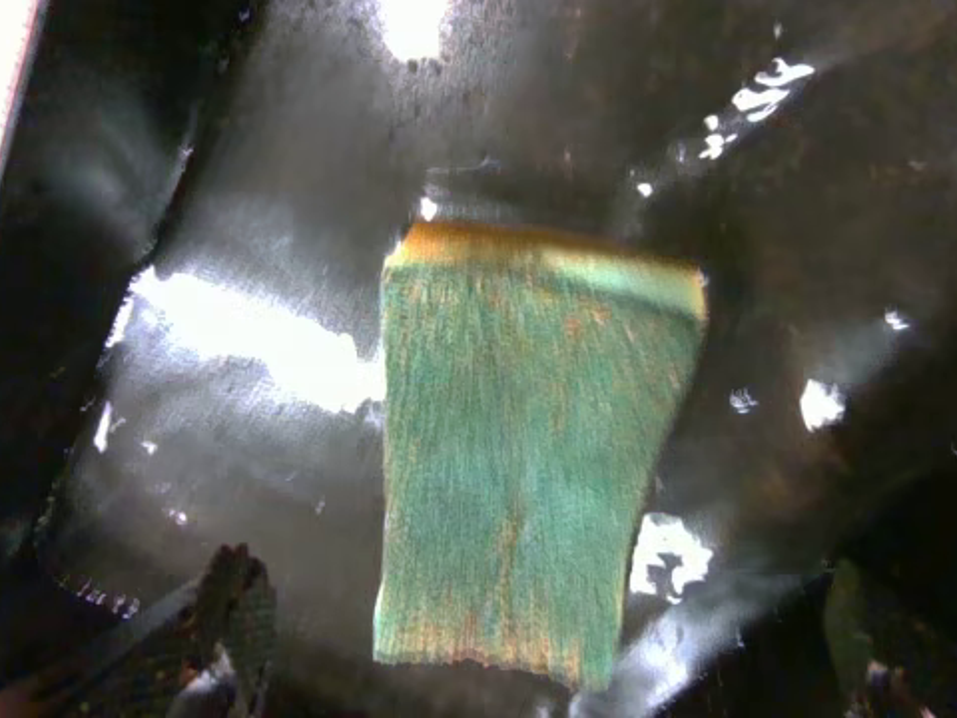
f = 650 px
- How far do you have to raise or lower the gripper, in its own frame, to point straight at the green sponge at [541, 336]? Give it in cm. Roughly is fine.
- up by 3 cm
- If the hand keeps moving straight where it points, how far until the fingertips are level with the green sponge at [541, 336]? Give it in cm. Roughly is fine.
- about 3 cm
